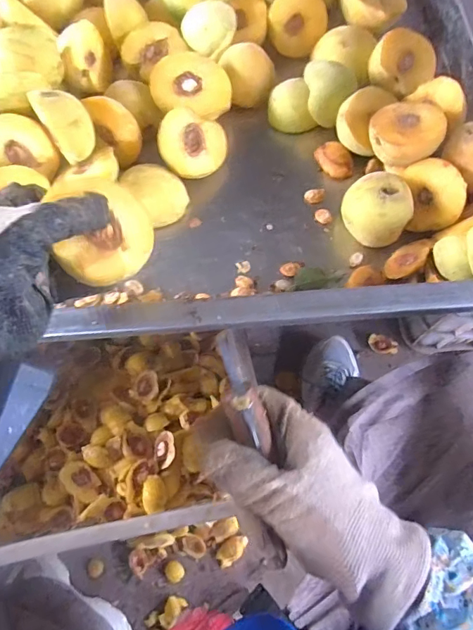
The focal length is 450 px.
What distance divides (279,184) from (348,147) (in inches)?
3.02

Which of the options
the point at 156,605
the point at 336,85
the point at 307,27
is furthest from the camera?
the point at 156,605

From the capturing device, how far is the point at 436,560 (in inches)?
9.78

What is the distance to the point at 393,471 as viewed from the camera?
0.35 metres

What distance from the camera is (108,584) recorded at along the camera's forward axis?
2.227 feet

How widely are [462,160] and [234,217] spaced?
0.693ft

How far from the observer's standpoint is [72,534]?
45.4 cm

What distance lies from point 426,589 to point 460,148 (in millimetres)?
350

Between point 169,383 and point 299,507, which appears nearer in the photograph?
point 299,507

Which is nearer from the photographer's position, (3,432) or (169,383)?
(3,432)

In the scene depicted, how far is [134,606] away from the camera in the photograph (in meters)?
0.66

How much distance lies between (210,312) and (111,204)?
0.10 m

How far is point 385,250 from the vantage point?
440mm

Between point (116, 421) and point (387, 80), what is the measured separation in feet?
1.58

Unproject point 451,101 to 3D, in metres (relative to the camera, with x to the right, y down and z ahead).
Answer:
(0.202, -0.201, 0.431)

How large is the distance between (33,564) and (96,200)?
58.0 centimetres

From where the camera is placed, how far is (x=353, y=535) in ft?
0.79

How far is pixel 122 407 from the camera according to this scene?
0.57 m

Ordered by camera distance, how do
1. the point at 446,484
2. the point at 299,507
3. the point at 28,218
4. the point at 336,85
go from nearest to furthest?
the point at 299,507 → the point at 28,218 → the point at 446,484 → the point at 336,85

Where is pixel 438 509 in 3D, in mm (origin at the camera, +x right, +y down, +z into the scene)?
(138, 133, 309)

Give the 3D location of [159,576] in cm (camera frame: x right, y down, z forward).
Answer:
(-11.5, 39.1, 67.5)

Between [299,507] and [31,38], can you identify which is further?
[31,38]

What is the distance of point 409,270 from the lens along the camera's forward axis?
1.308 ft
